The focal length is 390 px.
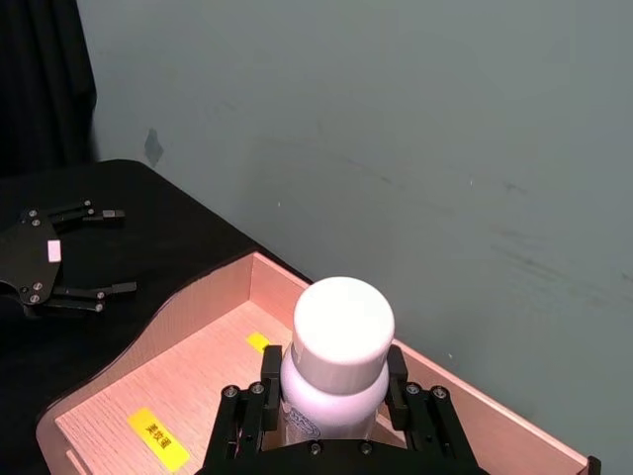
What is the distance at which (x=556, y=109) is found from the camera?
0.302 metres

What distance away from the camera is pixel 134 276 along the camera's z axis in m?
0.497

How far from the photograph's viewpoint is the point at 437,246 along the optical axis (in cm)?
41.0

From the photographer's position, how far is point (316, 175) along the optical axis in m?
0.491

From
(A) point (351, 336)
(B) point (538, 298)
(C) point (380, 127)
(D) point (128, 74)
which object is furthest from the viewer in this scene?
(D) point (128, 74)

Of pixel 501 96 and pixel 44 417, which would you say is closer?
pixel 44 417

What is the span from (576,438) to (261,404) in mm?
393

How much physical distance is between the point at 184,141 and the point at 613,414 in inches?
26.41

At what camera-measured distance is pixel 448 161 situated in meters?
0.373

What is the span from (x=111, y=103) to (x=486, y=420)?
86.3 cm

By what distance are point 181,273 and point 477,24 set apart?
0.432m

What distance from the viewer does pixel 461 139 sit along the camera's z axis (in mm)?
358

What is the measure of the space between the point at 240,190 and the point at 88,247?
22.7cm

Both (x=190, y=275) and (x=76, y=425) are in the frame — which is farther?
(x=190, y=275)

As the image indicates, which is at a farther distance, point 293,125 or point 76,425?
point 293,125

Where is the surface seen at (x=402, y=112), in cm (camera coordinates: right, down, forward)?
(8.8, -12.5, 38.8)

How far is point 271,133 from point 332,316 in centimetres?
42.9

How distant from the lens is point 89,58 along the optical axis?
0.802 m

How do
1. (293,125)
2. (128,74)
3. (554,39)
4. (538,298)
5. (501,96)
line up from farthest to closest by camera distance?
(128,74)
(293,125)
(538,298)
(501,96)
(554,39)

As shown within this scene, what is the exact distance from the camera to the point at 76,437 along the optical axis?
239 millimetres

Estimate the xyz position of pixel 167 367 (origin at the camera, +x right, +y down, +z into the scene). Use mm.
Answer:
(-110, 98, 292)

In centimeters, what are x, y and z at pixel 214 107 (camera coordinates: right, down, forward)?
(-15.0, -19.6, 58.3)

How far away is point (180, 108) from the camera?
0.642 m
